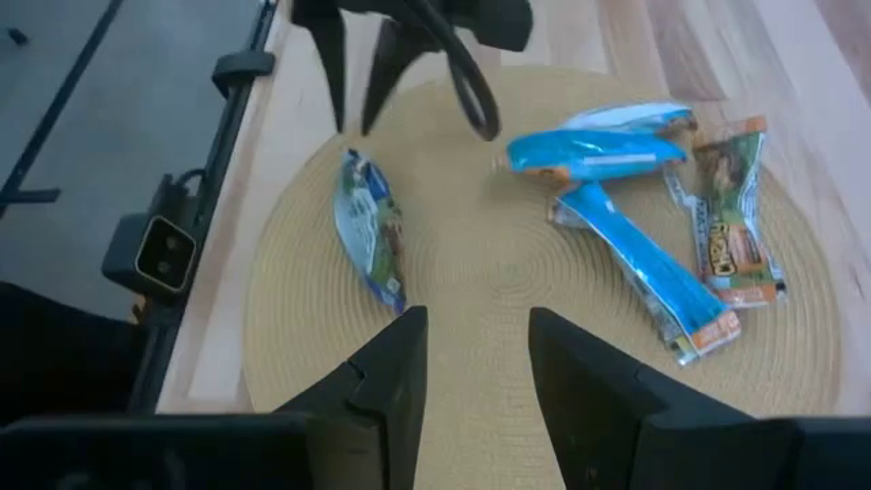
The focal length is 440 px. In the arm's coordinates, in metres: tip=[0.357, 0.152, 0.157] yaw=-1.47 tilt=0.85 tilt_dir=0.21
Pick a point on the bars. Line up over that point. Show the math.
Bars: pixel (634, 249)
Spot straight below the gripper: (493, 414)
Error right in the picture ≈ 0.090 m
Error up in the picture ≈ 0.089 m
Picture right, in the arm's axes = (cos(yaw), sin(yaw)) = (cos(-1.47), sin(-1.47)) = (0.101, -0.995)
Picture up, in the arm's axes = (-sin(yaw), cos(yaw)) = (0.995, 0.101)
Move = error right · picture right + error up · picture up = 0.090 · (0.101, -0.995) + 0.089 · (0.995, 0.101) = (0.098, -0.081) m
Goal = tip + move = (0.357, 0.152) + (0.098, -0.081) = (0.455, 0.071) m
Length of the move = √(0.098² + (-0.081)²) = 0.127 m
Lined up already (within 0.02 m)? 0.127 ≥ 0.02, so no
